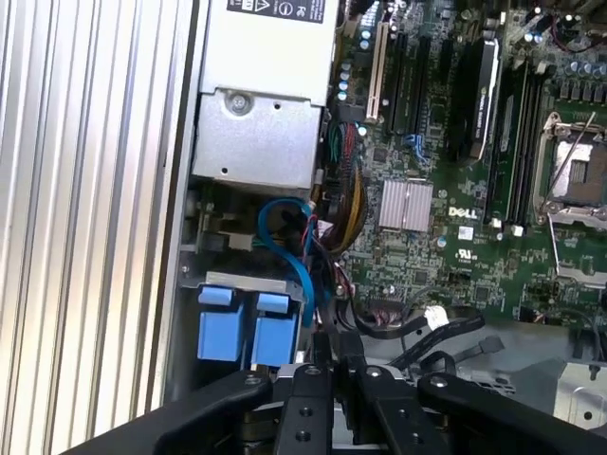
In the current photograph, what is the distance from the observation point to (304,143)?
7.65 inches

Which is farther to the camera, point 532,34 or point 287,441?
point 532,34

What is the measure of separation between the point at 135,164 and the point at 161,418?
0.317 metres

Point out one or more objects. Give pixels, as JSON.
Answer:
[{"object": "thin blue disk wire", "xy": [295, 261]}]

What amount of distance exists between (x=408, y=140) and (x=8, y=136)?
374 millimetres

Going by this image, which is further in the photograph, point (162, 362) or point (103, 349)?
point (103, 349)

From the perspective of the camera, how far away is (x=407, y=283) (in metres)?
0.340

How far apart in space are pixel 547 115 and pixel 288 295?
0.296m

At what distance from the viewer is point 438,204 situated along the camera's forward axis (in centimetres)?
33.7

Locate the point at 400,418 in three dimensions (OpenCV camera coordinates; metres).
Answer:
(0.023, 0.044, 0.088)

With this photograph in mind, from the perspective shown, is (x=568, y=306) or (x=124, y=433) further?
(x=568, y=306)

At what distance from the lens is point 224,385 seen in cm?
10.7

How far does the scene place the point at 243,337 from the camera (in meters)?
0.216

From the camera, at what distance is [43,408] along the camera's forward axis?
36.4 centimetres

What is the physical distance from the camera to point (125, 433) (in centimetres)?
8.3

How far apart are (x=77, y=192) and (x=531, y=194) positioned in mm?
425

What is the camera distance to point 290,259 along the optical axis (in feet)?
0.844

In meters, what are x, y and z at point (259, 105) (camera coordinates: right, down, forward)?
(-0.023, -0.065, 0.194)
